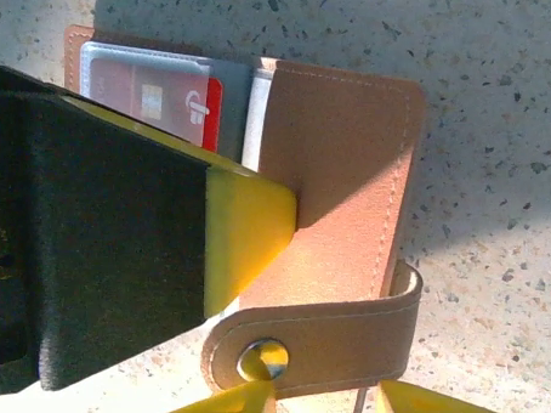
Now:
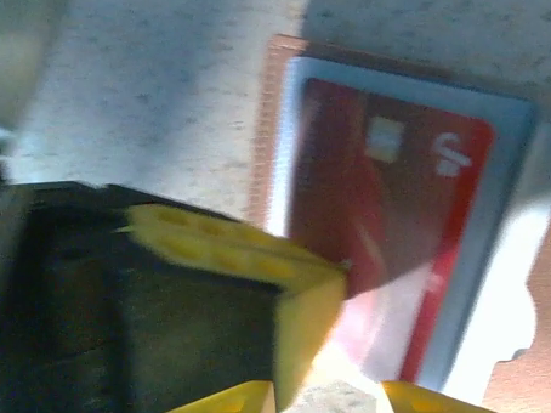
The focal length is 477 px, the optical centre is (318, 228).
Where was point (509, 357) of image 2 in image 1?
hidden
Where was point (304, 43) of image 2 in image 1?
[91, 31]
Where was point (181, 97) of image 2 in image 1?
hidden
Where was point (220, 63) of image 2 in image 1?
[31, 54]
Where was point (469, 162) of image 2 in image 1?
[208, 111]
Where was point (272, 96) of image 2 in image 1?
[75, 78]
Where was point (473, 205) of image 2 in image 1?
[216, 143]
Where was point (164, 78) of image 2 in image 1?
out of view
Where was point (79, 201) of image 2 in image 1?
moved
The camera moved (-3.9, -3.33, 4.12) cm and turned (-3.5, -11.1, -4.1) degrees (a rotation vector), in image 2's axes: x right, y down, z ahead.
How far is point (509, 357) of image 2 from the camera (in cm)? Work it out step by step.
Same point in image 1: hidden, so can't triangulate
Depth by eye ≈ 12.7 cm
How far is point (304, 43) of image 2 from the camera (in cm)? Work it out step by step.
Same point in image 1: (91, 31)
Lens distortion: small
With the camera's turn undone = (91, 31) rotated by (3.5, 11.1, 4.1) degrees = (206, -2)
Parallax in x = 206 − 304 = -98 px
Pixels from centre = 206 − 318 = -112 px
Depth = (focal length × move right − pixels from centre × move ahead) / parallax = (477 × (-3.9) − (-112) × 4.12) / (-98) = (-1860.3 − (-461.44)) / (-98) = -1398.86 / (-98) = 14.3 cm
